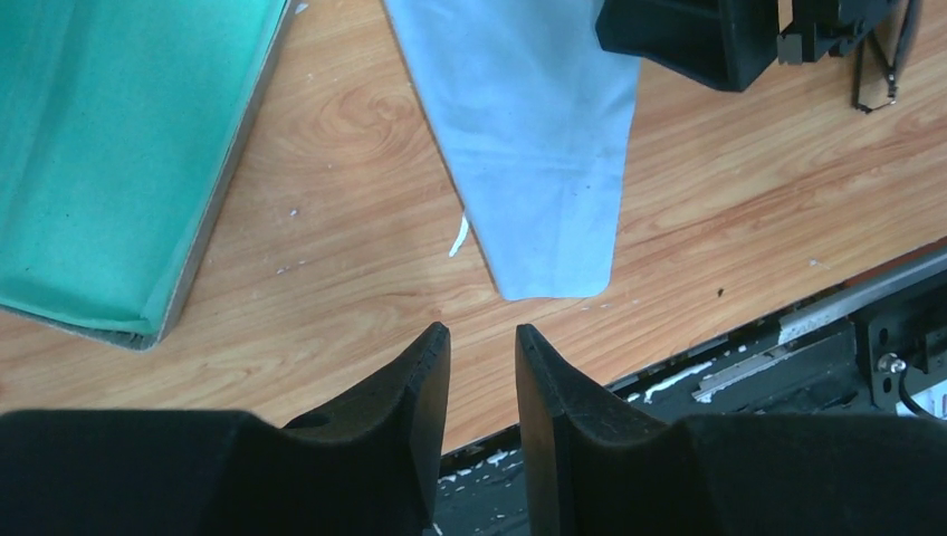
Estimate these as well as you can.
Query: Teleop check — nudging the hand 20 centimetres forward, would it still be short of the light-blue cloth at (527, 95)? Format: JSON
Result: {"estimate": false}
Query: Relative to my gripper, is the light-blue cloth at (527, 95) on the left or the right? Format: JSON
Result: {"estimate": "right"}
